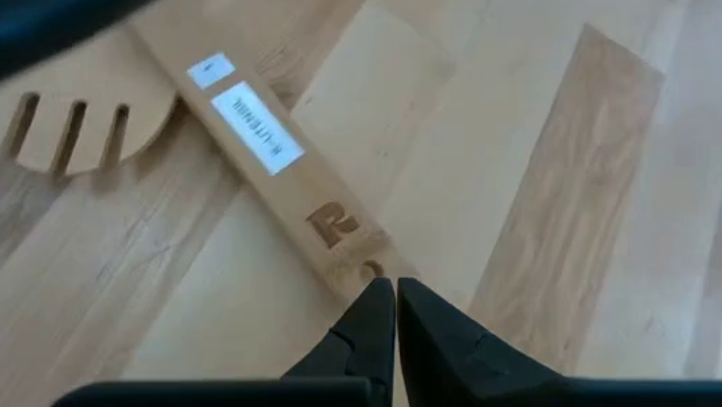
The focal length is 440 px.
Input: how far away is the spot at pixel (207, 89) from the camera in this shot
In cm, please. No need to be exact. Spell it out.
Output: fourteen centimetres
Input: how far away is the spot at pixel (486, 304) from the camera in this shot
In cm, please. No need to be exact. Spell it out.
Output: fifteen centimetres
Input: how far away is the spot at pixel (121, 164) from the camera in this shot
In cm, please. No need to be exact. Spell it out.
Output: thirteen centimetres
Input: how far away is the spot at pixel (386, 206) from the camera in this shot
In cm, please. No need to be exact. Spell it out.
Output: fifteen centimetres
